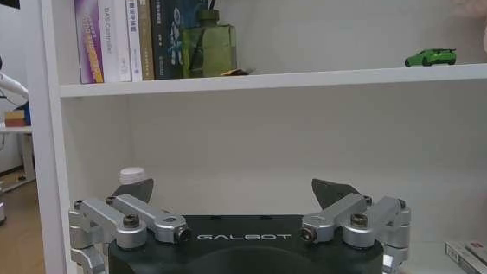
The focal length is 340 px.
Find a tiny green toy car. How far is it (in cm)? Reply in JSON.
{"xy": [430, 56], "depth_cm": 46.4}
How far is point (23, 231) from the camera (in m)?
2.557
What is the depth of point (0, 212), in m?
2.679
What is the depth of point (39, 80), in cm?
80.3
